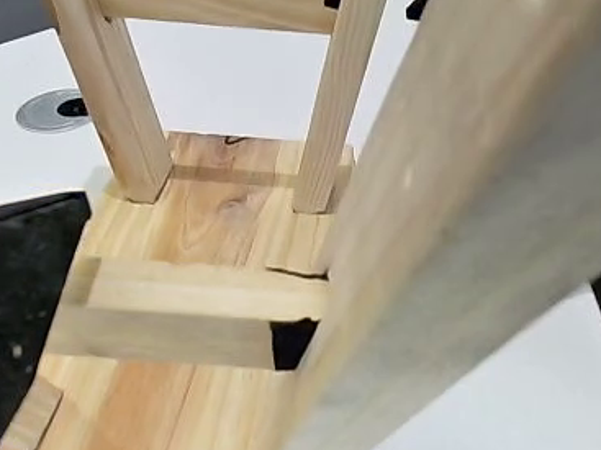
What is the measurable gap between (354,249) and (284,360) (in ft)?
0.113

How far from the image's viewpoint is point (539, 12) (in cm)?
4.3

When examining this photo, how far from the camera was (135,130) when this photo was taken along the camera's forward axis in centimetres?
26.6

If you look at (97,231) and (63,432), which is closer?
(63,432)

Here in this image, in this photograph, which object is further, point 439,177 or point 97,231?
point 97,231

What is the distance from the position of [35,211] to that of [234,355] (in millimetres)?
46

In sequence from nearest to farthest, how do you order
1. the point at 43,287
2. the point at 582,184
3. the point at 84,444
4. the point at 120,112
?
the point at 582,184
the point at 43,287
the point at 84,444
the point at 120,112

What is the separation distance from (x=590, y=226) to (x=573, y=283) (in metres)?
0.014

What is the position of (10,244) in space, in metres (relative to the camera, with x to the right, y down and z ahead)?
(-0.042, 0.003, 0.079)

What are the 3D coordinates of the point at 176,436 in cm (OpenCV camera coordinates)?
(-4.4, 7.5, 19.0)

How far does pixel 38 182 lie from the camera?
1.083ft

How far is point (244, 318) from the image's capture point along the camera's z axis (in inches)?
3.79

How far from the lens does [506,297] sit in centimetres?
6.5

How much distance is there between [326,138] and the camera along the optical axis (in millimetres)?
256

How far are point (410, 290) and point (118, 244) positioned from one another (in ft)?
0.779

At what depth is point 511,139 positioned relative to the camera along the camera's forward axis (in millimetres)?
46

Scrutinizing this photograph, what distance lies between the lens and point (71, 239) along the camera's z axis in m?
0.093

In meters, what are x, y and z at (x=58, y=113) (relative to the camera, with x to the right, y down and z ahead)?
(-0.179, -0.084, 0.389)

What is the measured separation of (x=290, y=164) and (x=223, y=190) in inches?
1.78

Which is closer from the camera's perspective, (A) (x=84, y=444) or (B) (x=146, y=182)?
(A) (x=84, y=444)

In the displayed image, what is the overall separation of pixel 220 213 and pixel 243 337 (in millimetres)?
193

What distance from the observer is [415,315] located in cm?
6.3

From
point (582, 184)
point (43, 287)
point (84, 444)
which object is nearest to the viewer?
point (582, 184)
